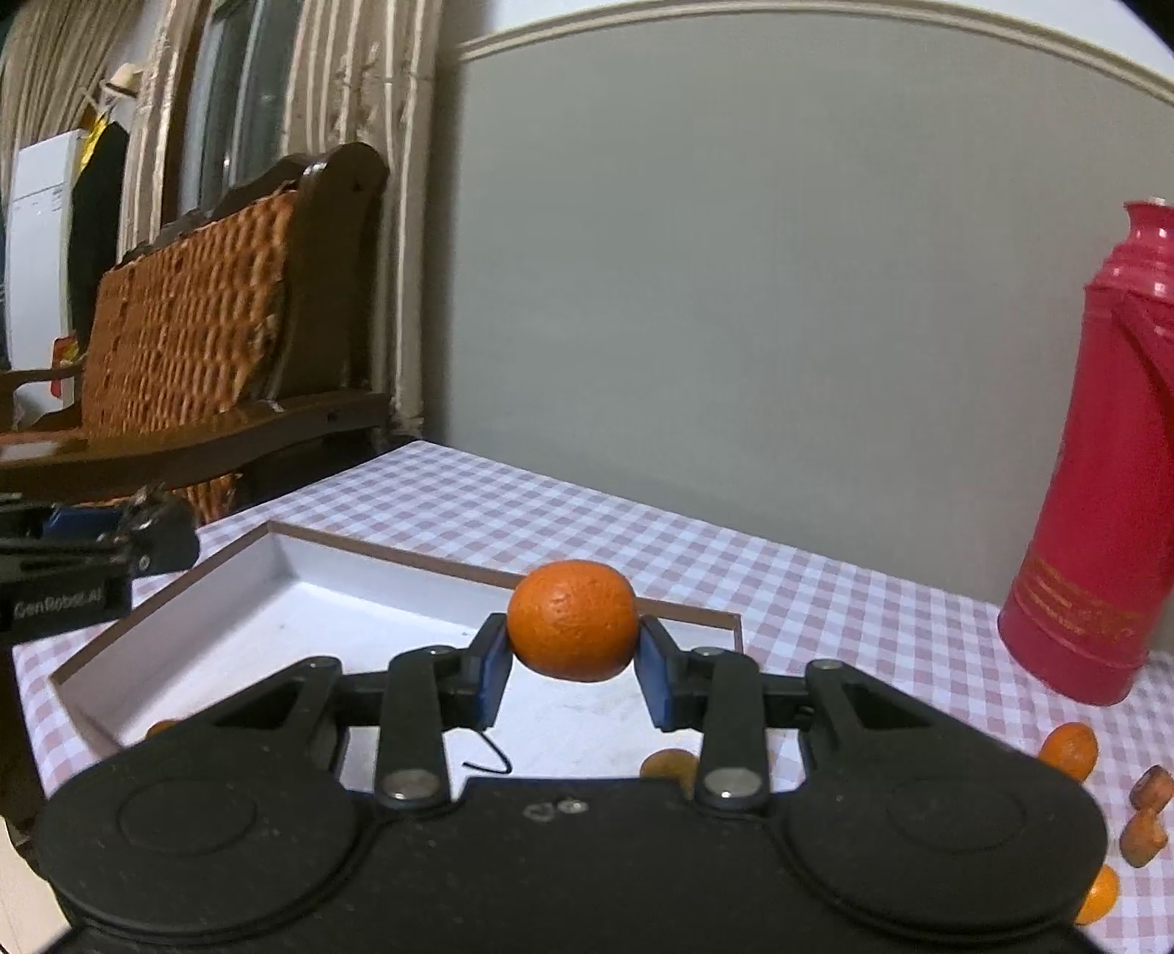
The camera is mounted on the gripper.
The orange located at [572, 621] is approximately 3cm in width.
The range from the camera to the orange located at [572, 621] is 13cm.
